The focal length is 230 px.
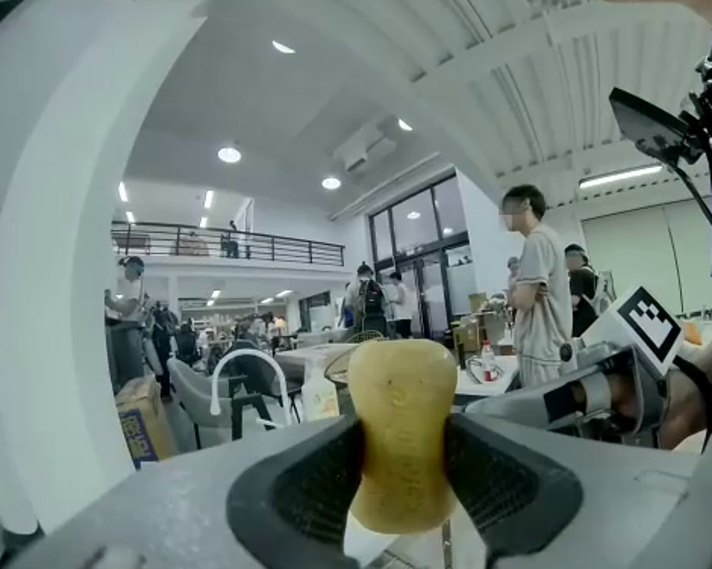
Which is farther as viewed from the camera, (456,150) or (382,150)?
(382,150)

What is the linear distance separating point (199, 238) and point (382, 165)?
191.49 inches

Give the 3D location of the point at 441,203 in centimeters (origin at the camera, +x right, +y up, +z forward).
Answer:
(212.5, 211.9, 543.4)

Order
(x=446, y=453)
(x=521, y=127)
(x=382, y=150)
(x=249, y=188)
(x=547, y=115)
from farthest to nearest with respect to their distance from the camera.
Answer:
(x=249, y=188) > (x=382, y=150) > (x=521, y=127) > (x=547, y=115) > (x=446, y=453)

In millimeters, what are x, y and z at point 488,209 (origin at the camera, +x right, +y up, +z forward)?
(2726, 1647, 4209)

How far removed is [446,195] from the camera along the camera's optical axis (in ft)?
17.47

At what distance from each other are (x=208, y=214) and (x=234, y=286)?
6.320 feet

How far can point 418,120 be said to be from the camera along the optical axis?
1.55 metres

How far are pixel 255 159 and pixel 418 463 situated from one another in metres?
6.08

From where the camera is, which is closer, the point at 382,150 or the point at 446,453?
the point at 446,453

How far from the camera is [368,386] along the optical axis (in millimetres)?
88

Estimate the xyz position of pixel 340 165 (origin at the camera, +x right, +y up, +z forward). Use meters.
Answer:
(-0.459, 2.966, 5.479)

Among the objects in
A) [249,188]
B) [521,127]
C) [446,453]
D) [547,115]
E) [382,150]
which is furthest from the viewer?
[249,188]

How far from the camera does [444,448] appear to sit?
8.0 centimetres

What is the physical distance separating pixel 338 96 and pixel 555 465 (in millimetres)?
4786

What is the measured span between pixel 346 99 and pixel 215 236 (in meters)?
4.29

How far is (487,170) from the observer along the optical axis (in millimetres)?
2272

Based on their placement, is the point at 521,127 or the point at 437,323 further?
the point at 437,323

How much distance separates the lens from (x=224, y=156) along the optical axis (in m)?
4.51

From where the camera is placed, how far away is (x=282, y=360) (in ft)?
6.15

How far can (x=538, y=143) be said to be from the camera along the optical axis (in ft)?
6.01

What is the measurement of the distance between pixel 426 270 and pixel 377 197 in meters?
2.50

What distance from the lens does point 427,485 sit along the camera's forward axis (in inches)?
2.91
